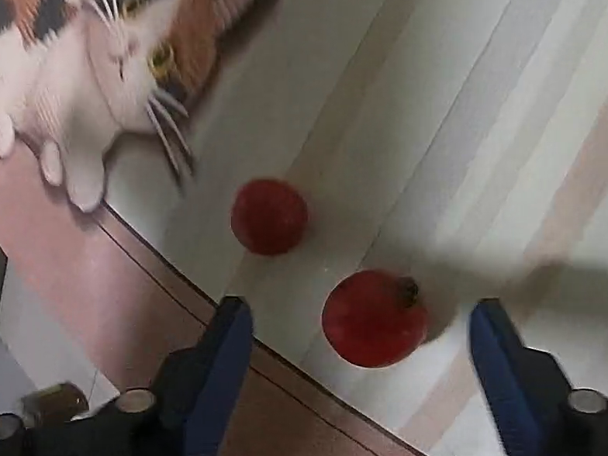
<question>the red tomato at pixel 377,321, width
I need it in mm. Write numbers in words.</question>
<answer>Thirty-two millimetres.</answer>
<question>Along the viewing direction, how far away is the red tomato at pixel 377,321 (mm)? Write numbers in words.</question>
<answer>One hundred forty-seven millimetres.</answer>
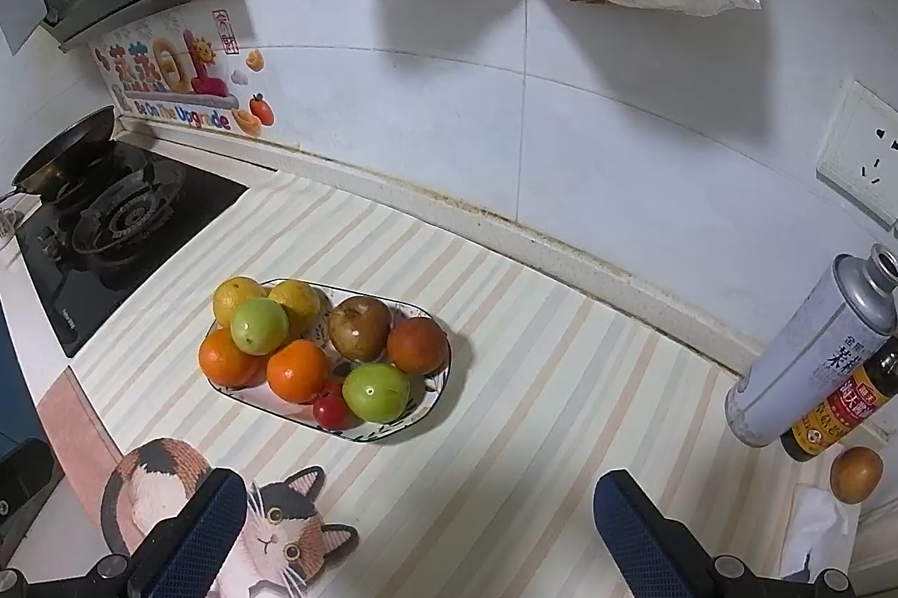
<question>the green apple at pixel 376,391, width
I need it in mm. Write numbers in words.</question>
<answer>Fifty-eight millimetres.</answer>
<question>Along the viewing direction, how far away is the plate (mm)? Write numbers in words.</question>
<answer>Four hundred five millimetres.</answer>
